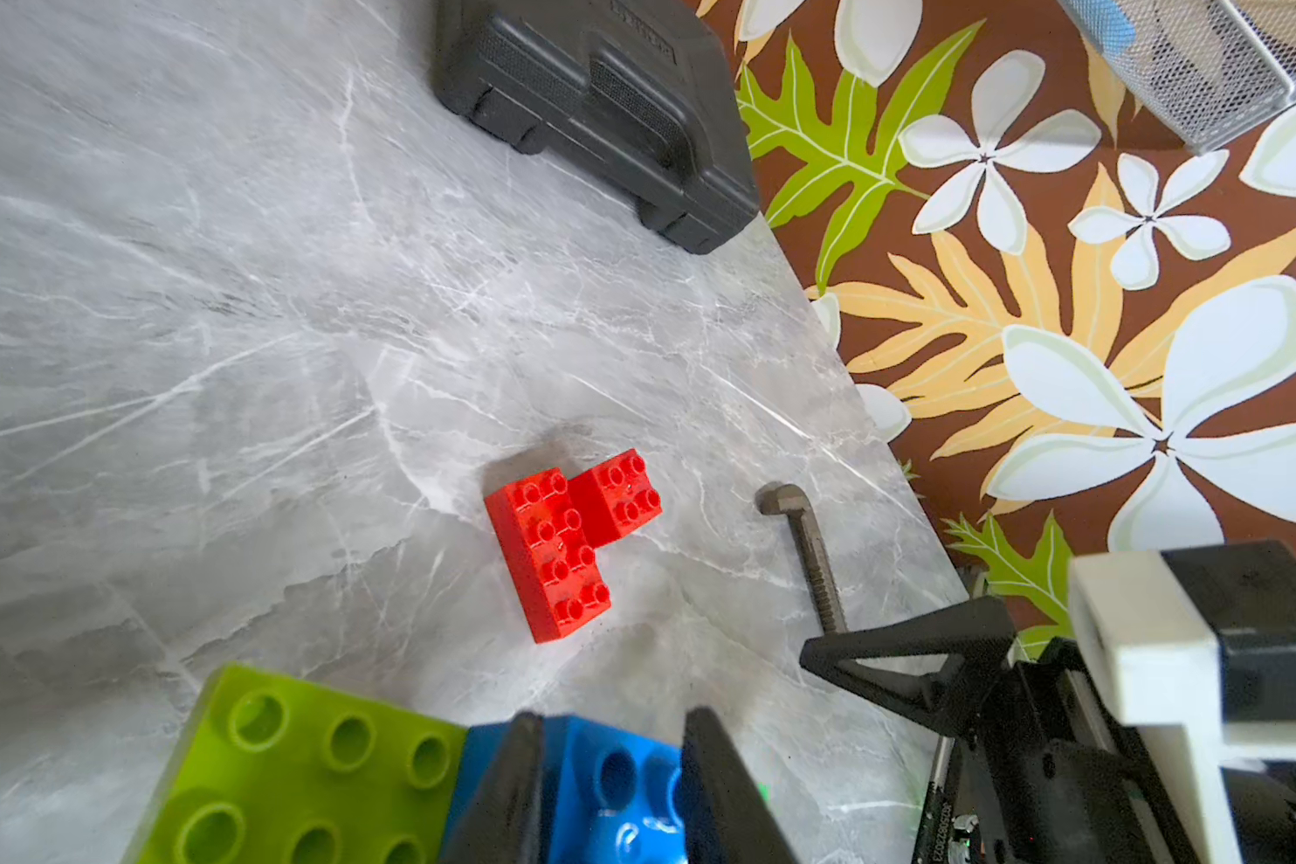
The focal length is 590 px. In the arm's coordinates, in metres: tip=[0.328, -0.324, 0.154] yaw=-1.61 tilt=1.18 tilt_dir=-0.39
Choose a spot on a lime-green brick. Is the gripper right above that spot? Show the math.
Lime-green brick: pixel (304, 792)
Spot straight below the gripper: (603, 747)
Error right in the picture ≈ -0.033 m
Error up in the picture ≈ -0.005 m
Picture right, in the arm's axes = (cos(yaw), sin(yaw)) = (cos(-1.61), sin(-1.61)) = (-0.039, -0.999)
Picture up, in the arm's axes = (-sin(yaw), cos(yaw)) = (0.999, -0.039)
Move = error right * picture right + error up * picture up = -0.033 * (-0.039, -0.999) + (-0.005) * (0.999, -0.039) = (-0.004, 0.033) m
New position = tip + move = (0.328, -0.324) + (-0.004, 0.033) = (0.324, -0.291) m
Length of the move = sqrt((-0.004)^2 + 0.033^2) = 0.033 m
Lined up (within 0.02 m)? 0.033 >= 0.02, so no
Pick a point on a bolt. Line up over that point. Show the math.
Bolt: pixel (810, 554)
Spot straight below the gripper: (603, 747)
Error right in the picture ≈ 0.286 m
Error up in the picture ≈ 0.136 m
Picture right, in the arm's axes = (cos(yaw), sin(yaw)) = (cos(-1.61), sin(-1.61)) = (-0.039, -0.999)
Picture up, in the arm's axes = (-sin(yaw), cos(yaw)) = (0.999, -0.039)
Move = error right * picture right + error up * picture up = 0.286 * (-0.039, -0.999) + 0.136 * (0.999, -0.039) = (0.125, -0.291) m
New position = tip + move = (0.328, -0.324) + (0.125, -0.291) = (0.453, -0.615) m
Length of the move = sqrt(0.125^2 + (-0.291)^2) = 0.317 m
Lined up to begin with (within 0.02 m)? 0.317 >= 0.02, so no
